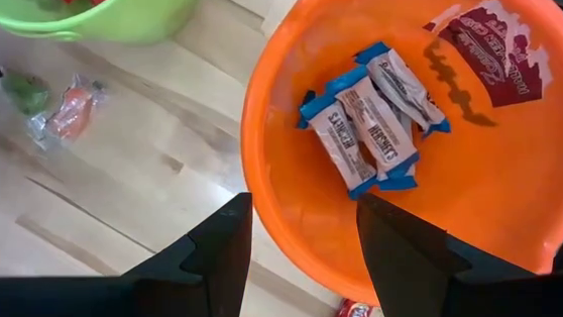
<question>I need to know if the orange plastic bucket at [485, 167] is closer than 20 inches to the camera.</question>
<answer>yes</answer>
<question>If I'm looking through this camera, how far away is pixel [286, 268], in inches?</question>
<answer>Depth: 11.8 inches.</answer>
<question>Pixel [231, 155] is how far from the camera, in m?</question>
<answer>Looks like 0.292 meters.</answer>
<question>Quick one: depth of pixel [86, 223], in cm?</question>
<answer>Depth: 30.2 centimeters.</answer>
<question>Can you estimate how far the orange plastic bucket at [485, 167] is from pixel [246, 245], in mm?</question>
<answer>~185 millimeters</answer>
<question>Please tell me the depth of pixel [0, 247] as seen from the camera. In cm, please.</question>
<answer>30.7 centimeters.</answer>
